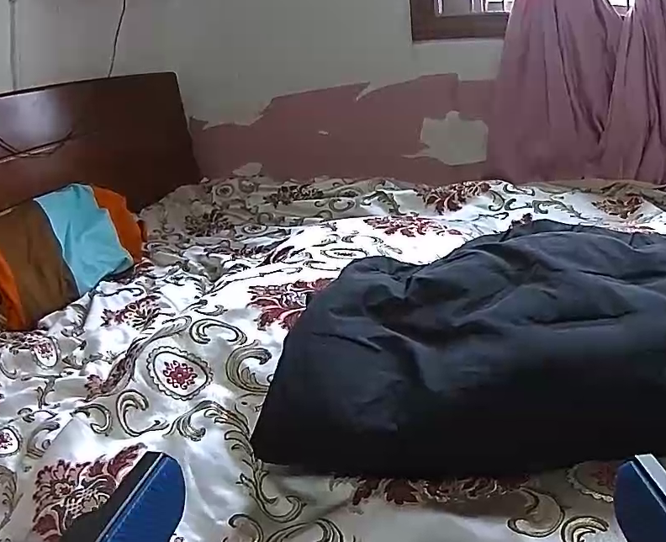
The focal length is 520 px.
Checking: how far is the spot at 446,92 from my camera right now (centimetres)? Depth: 147.5 cm.
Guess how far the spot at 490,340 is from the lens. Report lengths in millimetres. I'd estimate 403 mm.
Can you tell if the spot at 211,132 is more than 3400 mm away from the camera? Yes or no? no
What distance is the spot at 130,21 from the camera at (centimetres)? About 151.3 cm.
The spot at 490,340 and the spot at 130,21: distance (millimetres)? Approximately 1652 mm.
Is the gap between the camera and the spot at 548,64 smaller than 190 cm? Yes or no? yes
